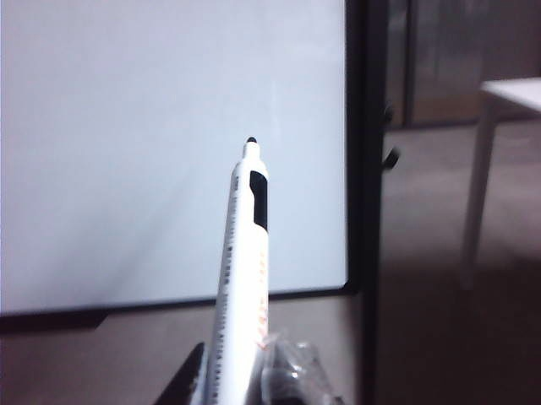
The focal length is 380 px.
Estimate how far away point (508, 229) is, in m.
1.79
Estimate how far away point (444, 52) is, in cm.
279.3
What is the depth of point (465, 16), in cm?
268.8
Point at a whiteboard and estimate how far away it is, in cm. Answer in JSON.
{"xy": [133, 99], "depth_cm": 37.9}
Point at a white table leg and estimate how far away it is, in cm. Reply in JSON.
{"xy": [487, 122], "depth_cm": 115.8}
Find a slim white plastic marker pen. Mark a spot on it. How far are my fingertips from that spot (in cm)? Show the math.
Where the fingertips would meet: pixel (239, 350), depth ≈ 9.6 cm
Slim white plastic marker pen: pixel (235, 359), depth ≈ 8.8 cm
Forward = object depth - fingertip depth = 8.8 - 9.6 = -0.8 cm
Right of the fingertips ≈ 0.0 cm
Down from the fingertips ≈ -0.1 cm
Distance = sqrt(forward^2 + right^2 + down^2) = sqrt((-0.8)^2 + 0.0^2 + (-0.1)^2) = 0.8 cm
